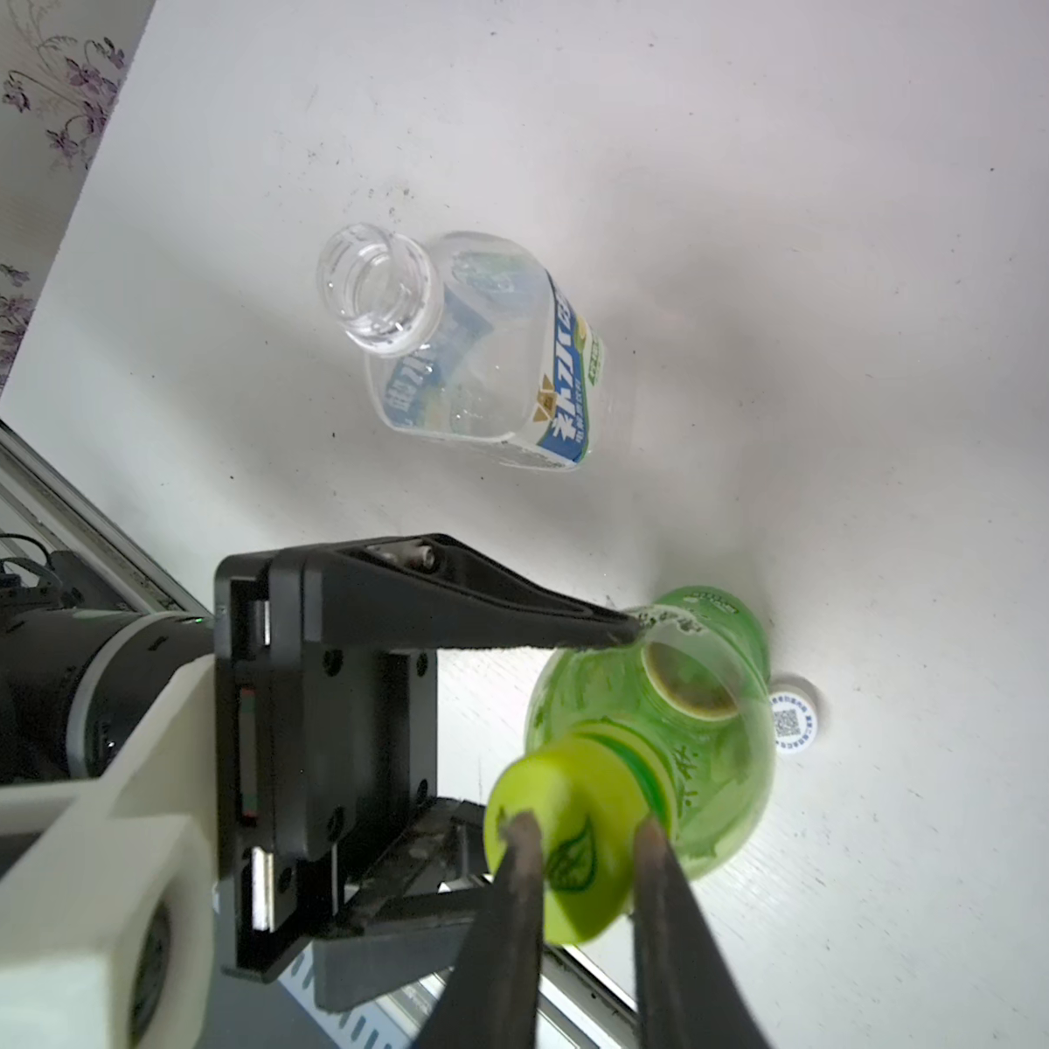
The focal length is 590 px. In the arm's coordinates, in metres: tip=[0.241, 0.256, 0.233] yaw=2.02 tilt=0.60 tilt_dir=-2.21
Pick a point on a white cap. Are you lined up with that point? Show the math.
White cap: at (790, 723)
Where the gripper would land if lowered vertically: (581, 855)
Gap right in the picture ~ 0.039 m
Gap up in the picture ~ -0.031 m (measured parallel to the ground, though from here the point appears above the landing spot)
Picture right, in the arm's axes = (cos(yaw), sin(yaw)) = (cos(2.02), sin(2.02)) = (-0.434, 0.901)
Picture up, in the arm's axes = (-sin(yaw), cos(yaw)) = (-0.901, -0.434)
Move = gap right * picture right + gap up * picture up = 0.039 * (-0.434, 0.901) + (-0.031) * (-0.901, -0.434) = (0.011, 0.049) m
New position = tip + move = (0.241, 0.256) + (0.011, 0.049) = (0.252, 0.305) m
Length of the move = sqrt(0.011**2 + 0.049**2) = 0.050 m
Lined up (within 0.02 m)? 0.050 >= 0.02, so no
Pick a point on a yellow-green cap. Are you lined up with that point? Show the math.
Yellow-green cap: at (566, 844)
Where the gripper would land if lowered vertically: (581, 855)
Gap right in the picture ~ -0.003 m
Gap up in the picture ~ 0.001 m
Picture right, in the arm's axes = (cos(yaw), sin(yaw)) = (cos(2.02), sin(2.02)) = (-0.434, 0.901)
Picture up, in the arm's axes = (-sin(yaw), cos(yaw)) = (-0.901, -0.434)
Move = gap right * picture right + gap up * picture up = -0.003 * (-0.434, 0.901) + 0.001 * (-0.901, -0.434) = (0.000, -0.003) m
New position = tip + move = (0.241, 0.256) + (0.000, -0.003) = (0.241, 0.253) m
Length of the move = sqrt(0.000**2 + (-0.003)**2) = 0.003 m
Lined up (within 0.02 m)? 0.003 < 0.02, so yes
